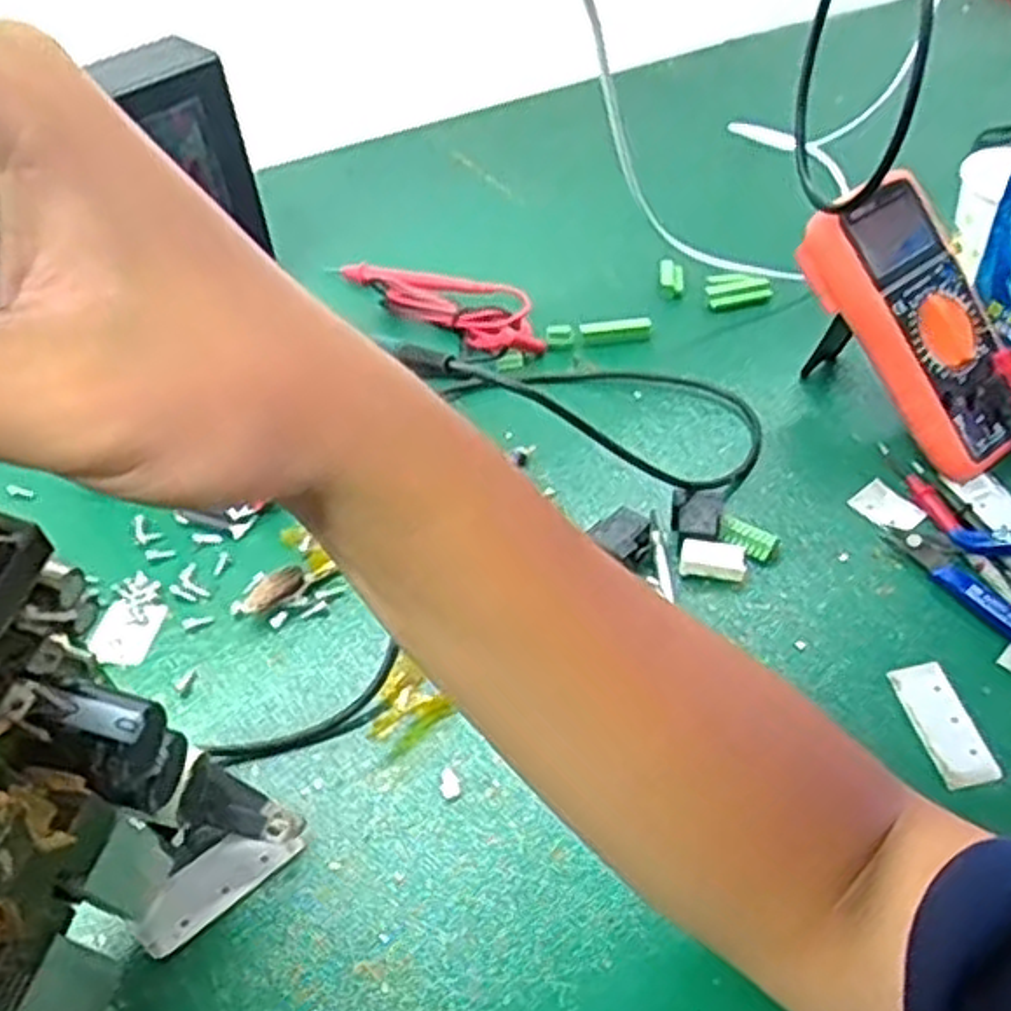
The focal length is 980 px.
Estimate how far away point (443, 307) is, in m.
0.65
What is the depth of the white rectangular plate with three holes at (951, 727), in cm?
46.7
